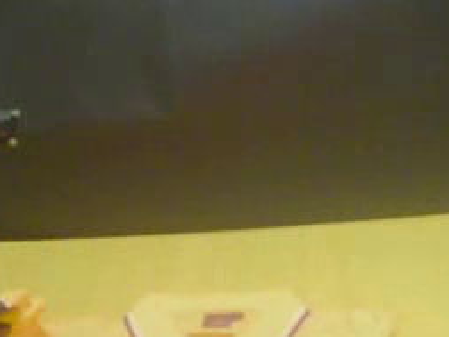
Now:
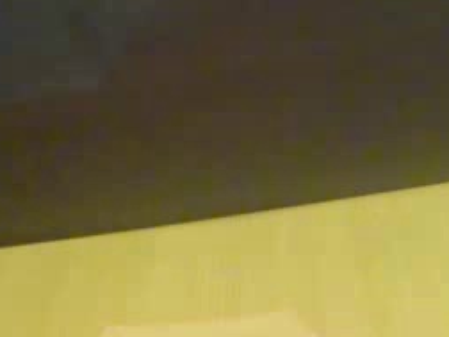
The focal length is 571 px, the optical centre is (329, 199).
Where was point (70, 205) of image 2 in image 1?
[114, 209]
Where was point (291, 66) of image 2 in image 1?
[300, 118]
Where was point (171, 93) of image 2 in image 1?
[211, 129]
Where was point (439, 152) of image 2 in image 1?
[401, 190]
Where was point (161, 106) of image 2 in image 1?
[202, 137]
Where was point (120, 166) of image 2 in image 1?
[161, 181]
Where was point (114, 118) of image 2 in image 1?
[165, 143]
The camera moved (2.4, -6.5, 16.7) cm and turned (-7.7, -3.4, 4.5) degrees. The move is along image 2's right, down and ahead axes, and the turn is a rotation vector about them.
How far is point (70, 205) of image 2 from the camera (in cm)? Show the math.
Same point in image 1: (114, 209)
Lens distortion: too large to triangulate
Depth: about 51.3 cm
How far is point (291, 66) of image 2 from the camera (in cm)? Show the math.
Same point in image 1: (300, 118)
Lens distortion: too large to triangulate
Depth: about 44.3 cm
